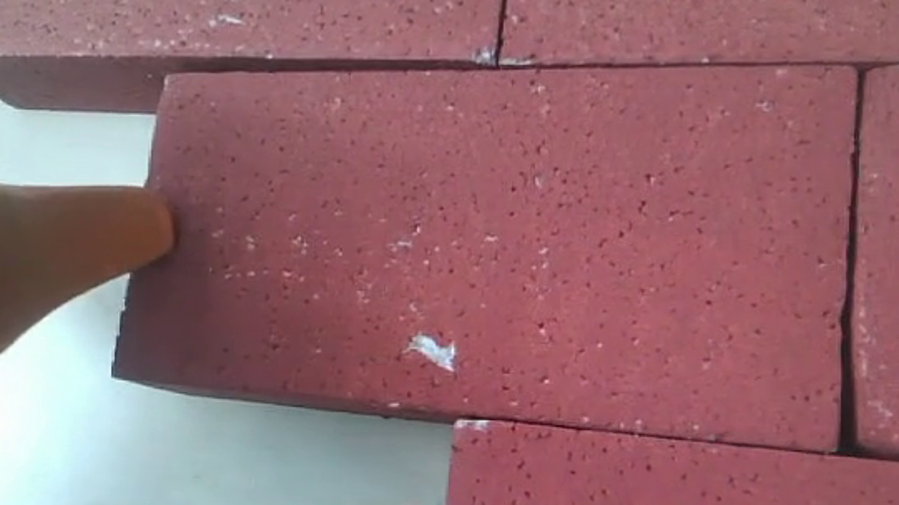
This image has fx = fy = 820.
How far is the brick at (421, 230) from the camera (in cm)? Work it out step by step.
Actual span ≈ 22.0 cm
Endpoints: (177, 213), (844, 260)
Span in the image = √((844 − 177)² + (260 − 213)²) = 669 px
Depth = focal length × actual span / span in the image = 820 × 22.0 / 669 = 27.0 cm
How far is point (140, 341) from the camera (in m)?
0.295
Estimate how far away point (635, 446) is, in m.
0.245
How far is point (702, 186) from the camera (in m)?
0.255
